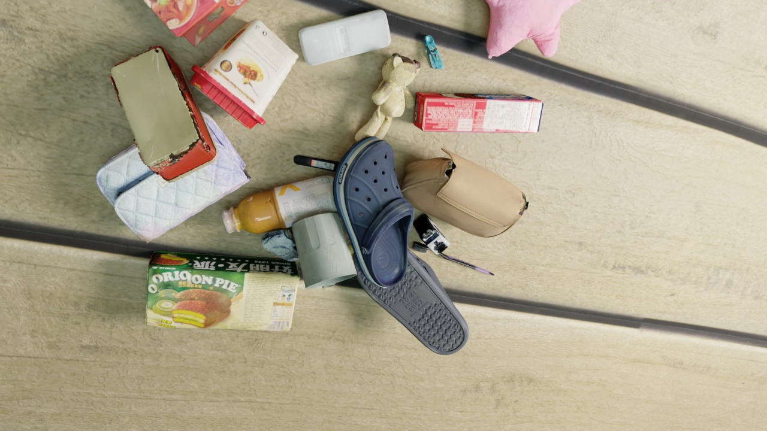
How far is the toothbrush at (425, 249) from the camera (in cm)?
104.1
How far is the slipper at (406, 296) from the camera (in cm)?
99.9
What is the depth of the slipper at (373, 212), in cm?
86.4
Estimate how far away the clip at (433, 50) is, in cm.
86.3
